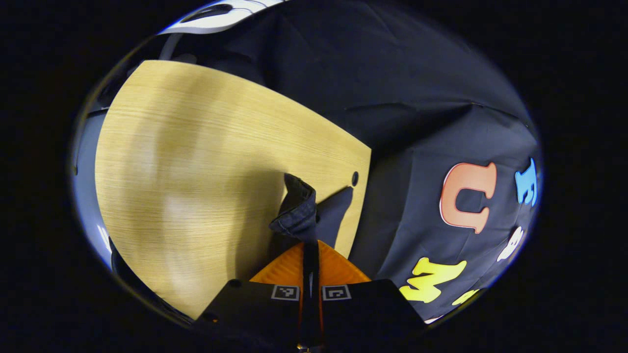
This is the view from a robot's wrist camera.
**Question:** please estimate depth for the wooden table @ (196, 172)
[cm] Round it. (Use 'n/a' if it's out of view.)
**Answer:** About 16 cm

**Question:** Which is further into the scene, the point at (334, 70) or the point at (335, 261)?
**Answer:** The point at (334, 70)

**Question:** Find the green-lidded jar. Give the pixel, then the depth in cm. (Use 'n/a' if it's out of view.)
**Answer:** n/a

